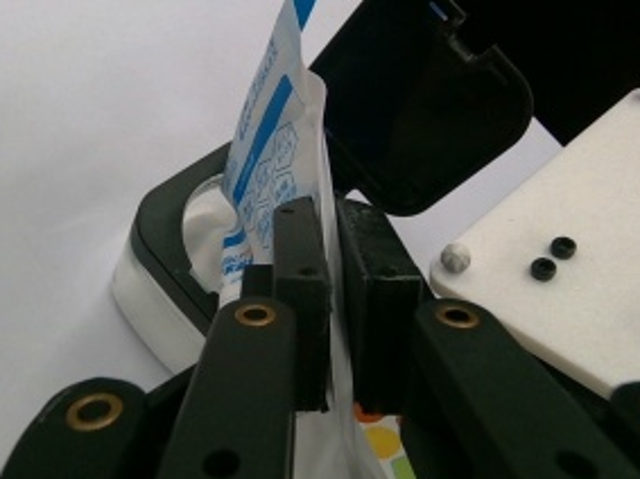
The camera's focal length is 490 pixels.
Checking: how far is the surface at 360,349 from the blue-and-white sachet at 272,175?
A: 3 inches
B: 4 inches
A
Is the surface at 193,290 nearer the camera than the surface at 360,349, or is it the reverse?
A: the surface at 193,290
B: the surface at 360,349
B
The surface at 87,373 or the blue-and-white sachet at 272,175: which one is farther away from the camera?
A: the blue-and-white sachet at 272,175
B: the surface at 87,373
B
What depth would a depth sensor at the camera report for the surface at 98,62?
A: 11 inches
B: 19 inches
A
Which one's further back, the surface at 125,114 or the surface at 442,382?
A: the surface at 125,114
B: the surface at 442,382
A
How far is the surface at 387,315 from where the picture was taken?
A: 3 inches
B: 5 inches
A
